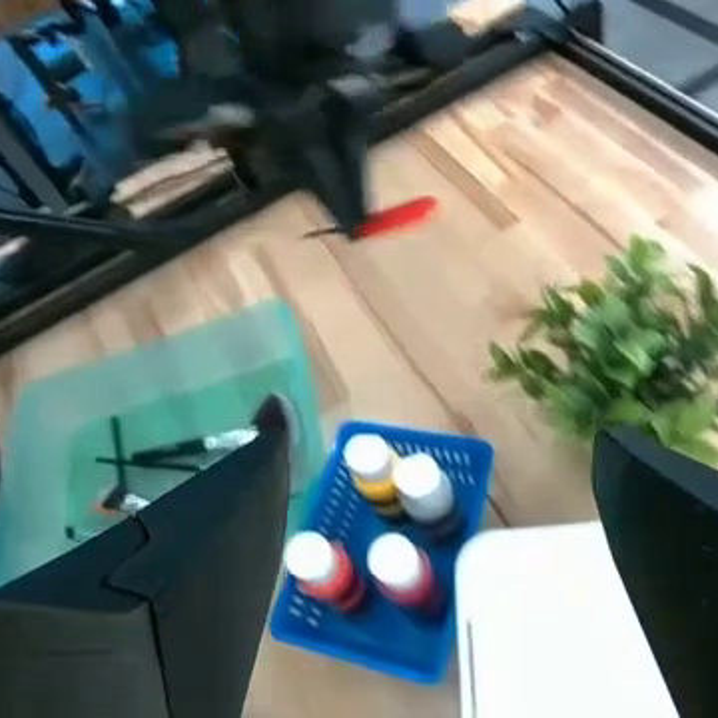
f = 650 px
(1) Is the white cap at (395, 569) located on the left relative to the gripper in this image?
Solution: Yes
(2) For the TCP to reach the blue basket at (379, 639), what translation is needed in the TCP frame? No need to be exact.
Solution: Left: 21 millimeters / down: 275 millimeters / forward: 243 millimeters
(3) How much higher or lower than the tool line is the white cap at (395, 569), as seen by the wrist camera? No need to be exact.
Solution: Down: 183 millimeters
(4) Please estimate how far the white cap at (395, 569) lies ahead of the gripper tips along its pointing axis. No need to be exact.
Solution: Roughly 200 millimeters
